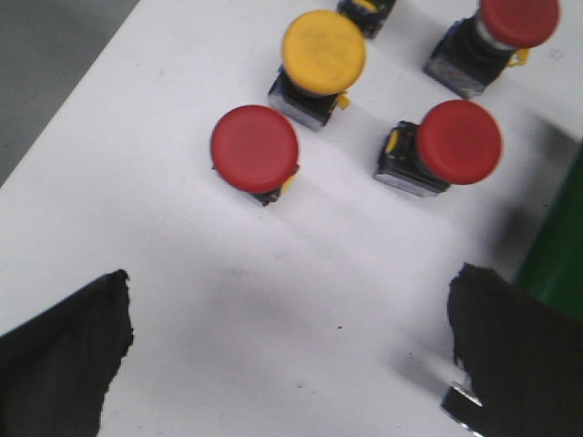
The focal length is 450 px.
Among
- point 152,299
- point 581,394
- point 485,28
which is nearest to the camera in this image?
point 581,394

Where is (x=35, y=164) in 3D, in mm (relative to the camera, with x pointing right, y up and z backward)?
(-143, 19, -251)

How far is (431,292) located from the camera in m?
0.26

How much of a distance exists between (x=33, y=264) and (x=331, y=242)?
0.542ft

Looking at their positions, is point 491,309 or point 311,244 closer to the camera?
point 491,309

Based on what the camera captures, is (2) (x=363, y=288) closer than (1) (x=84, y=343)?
No

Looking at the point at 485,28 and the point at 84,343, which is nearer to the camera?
the point at 84,343

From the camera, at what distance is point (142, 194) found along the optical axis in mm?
255

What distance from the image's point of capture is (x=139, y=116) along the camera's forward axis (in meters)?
0.26

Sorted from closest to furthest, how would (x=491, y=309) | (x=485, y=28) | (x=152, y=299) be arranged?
1. (x=491, y=309)
2. (x=485, y=28)
3. (x=152, y=299)

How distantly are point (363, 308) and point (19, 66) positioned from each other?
3.448ft

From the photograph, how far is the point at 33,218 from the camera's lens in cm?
24.8

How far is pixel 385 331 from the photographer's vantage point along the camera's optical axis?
0.26m

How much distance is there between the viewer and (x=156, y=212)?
255mm

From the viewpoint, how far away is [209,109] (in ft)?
0.86

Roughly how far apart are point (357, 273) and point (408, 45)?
0.473 feet

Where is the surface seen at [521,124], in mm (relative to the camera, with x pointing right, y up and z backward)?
(142, 46, -279)

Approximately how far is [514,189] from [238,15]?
19.8 centimetres

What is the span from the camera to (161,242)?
25.3 centimetres

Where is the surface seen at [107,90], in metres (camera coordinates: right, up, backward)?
(-0.107, 0.062, -0.259)

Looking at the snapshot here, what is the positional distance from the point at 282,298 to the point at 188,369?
0.211ft

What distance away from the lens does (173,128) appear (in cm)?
26.0
